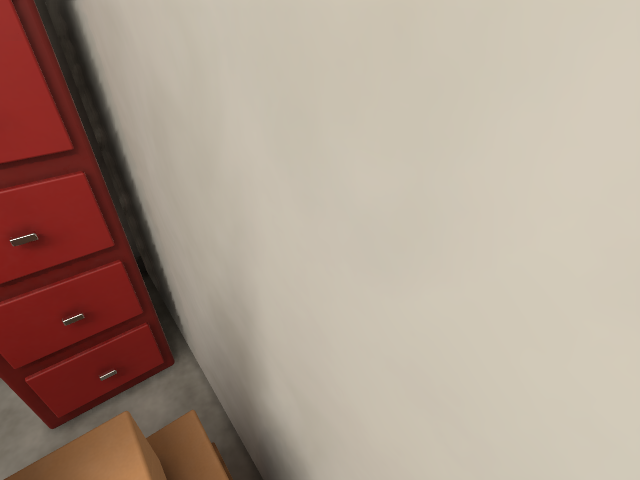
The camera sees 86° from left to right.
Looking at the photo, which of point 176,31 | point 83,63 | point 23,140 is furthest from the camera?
point 83,63

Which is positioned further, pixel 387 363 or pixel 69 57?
pixel 69 57

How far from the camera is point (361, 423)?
469mm

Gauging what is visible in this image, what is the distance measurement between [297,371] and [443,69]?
1.755 feet

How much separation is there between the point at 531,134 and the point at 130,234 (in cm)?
263.2

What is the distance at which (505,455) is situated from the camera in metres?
0.272

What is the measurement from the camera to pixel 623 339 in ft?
0.574

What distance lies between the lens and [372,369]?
1.284 ft

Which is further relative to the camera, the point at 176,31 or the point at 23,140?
the point at 23,140

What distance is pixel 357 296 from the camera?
361mm

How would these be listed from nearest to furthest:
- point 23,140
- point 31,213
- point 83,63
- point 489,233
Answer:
1. point 489,233
2. point 23,140
3. point 31,213
4. point 83,63

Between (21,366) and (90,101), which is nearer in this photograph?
(21,366)

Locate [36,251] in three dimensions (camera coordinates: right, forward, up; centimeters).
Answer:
(-98.6, 120.2, -4.0)

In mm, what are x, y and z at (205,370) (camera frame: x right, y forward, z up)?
(-595, 1795, -678)

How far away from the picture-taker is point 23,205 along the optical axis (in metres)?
1.112

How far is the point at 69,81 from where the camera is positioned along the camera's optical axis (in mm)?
1783

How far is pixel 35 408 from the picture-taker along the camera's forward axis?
152.9cm

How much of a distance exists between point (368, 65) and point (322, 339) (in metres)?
0.347

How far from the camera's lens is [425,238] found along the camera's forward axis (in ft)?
0.842

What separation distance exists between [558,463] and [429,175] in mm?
214

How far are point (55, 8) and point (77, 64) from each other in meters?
0.203

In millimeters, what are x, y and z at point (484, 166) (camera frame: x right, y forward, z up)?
(95, 200, 43)

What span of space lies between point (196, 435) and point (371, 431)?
26.90 inches
